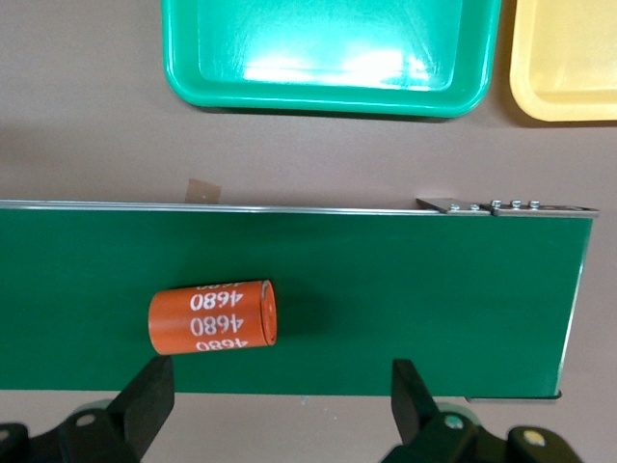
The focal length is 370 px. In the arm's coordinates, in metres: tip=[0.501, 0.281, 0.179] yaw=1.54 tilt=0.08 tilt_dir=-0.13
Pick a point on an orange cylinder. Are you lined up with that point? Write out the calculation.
Orange cylinder: at (232, 315)
Spot straight below the gripper: (295, 283)
Gap right in the picture ≈ -0.041 m
Gap up in the picture ≈ -0.011 m
Picture right, in the arm's axes = (cos(yaw), sin(yaw)) = (cos(1.54), sin(1.54)) = (0.031, 1.000)
Picture up, in the arm's axes = (-sin(yaw), cos(yaw)) = (-1.000, 0.031)
Move = gap right * picture right + gap up * picture up = -0.041 * (0.031, 1.000) + (-0.011) * (-1.000, 0.031) = (0.010, -0.041) m
Goal = tip + move = (0.501, 0.281) + (0.010, -0.041) = (0.511, 0.240) m
Distance to move = sqrt(0.010^2 + (-0.041)^2) = 0.042 m
Lined up (within 0.02 m)? 0.042 >= 0.02, so no
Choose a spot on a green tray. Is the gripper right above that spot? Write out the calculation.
Green tray: at (388, 57)
Spot straight below the gripper: (295, 283)
Gap right in the picture ≈ 0.077 m
Gap up in the picture ≈ 0.171 m
Picture right, in the arm's axes = (cos(yaw), sin(yaw)) = (cos(1.54), sin(1.54)) = (0.031, 1.000)
Picture up, in the arm's axes = (-sin(yaw), cos(yaw)) = (-1.000, 0.031)
Move = gap right * picture right + gap up * picture up = 0.077 * (0.031, 1.000) + 0.171 * (-1.000, 0.031) = (-0.169, 0.082) m
Goal = tip + move = (0.501, 0.281) + (-0.169, 0.082) = (0.332, 0.363) m
Distance to move = sqrt((-0.169)^2 + 0.082^2) = 0.188 m
Lined up (within 0.02 m)? 0.188 >= 0.02, so no
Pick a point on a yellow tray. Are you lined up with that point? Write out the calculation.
Yellow tray: at (564, 47)
Spot straight below the gripper: (295, 283)
Gap right in the picture ≈ 0.220 m
Gap up in the picture ≈ 0.178 m
Picture right, in the arm's axes = (cos(yaw), sin(yaw)) = (cos(1.54), sin(1.54)) = (0.031, 1.000)
Picture up, in the arm's axes = (-sin(yaw), cos(yaw)) = (-1.000, 0.031)
Move = gap right * picture right + gap up * picture up = 0.220 * (0.031, 1.000) + 0.178 * (-1.000, 0.031) = (-0.171, 0.226) m
Goal = tip + move = (0.501, 0.281) + (-0.171, 0.226) = (0.330, 0.507) m
Distance to move = sqrt((-0.171)^2 + 0.226^2) = 0.283 m
Lined up (within 0.02 m)? 0.283 >= 0.02, so no
